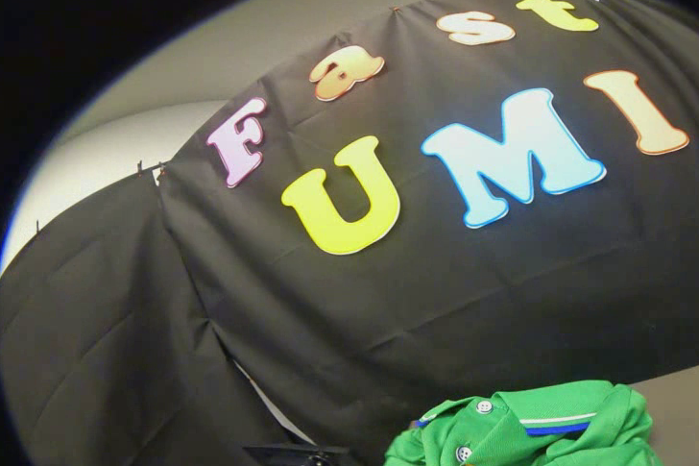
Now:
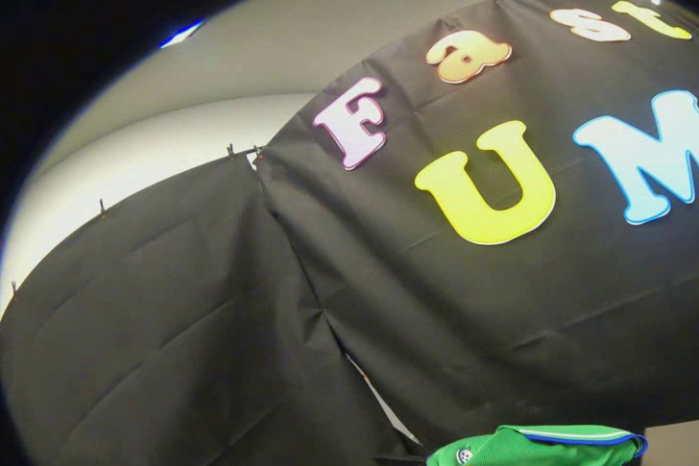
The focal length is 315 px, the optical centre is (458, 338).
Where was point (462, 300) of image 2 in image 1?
[321, 306]
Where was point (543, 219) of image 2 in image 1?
[389, 228]
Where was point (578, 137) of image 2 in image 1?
[426, 147]
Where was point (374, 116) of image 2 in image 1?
[255, 136]
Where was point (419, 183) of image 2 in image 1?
[284, 200]
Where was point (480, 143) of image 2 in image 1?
[337, 160]
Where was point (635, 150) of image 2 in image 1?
[477, 155]
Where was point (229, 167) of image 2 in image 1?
[137, 184]
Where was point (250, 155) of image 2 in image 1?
[155, 171]
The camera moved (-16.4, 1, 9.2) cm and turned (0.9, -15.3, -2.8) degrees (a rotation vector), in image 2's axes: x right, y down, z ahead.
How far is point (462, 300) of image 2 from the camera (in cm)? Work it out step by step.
In image 1: (321, 306)
Lens distortion: too large to triangulate
Depth ≈ 84.0 cm
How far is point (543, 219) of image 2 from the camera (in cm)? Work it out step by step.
In image 1: (389, 228)
Lens distortion: too large to triangulate
Depth ≈ 70.0 cm
